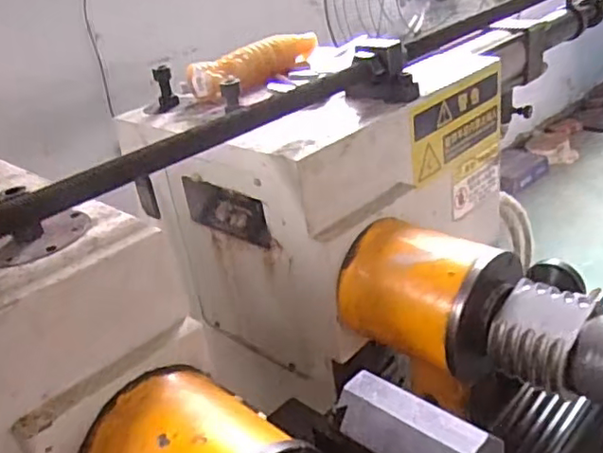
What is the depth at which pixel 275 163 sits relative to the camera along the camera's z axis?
1.920 feet

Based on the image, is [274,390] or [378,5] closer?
[274,390]

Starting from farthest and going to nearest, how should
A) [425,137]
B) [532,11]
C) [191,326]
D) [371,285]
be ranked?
1. [532,11]
2. [425,137]
3. [371,285]
4. [191,326]

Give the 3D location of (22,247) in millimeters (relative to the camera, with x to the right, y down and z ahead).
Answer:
(-218, 17, 474)

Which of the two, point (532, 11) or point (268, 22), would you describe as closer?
point (532, 11)

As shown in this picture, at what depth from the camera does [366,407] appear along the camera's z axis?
451mm

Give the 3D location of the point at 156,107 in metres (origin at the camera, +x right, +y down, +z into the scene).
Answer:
(-0.191, -0.157, 0.802)

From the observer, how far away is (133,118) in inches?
30.33

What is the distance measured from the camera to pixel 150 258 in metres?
0.483

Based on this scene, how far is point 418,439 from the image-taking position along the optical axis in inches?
16.42

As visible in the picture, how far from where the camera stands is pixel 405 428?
1.399ft

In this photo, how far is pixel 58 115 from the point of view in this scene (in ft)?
5.659

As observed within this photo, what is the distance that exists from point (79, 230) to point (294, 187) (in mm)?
199

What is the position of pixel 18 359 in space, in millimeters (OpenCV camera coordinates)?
(-193, 91, 415)

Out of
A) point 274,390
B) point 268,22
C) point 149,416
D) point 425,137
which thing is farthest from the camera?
point 268,22

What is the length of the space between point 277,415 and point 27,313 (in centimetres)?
30.7

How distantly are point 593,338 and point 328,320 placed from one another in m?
0.258

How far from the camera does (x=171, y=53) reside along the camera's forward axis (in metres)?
1.841

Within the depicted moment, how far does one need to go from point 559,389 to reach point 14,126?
159.4cm

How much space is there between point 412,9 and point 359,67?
1590 millimetres

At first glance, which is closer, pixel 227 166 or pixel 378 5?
pixel 227 166

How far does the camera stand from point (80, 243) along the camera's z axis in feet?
1.542

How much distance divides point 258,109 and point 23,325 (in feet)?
0.958
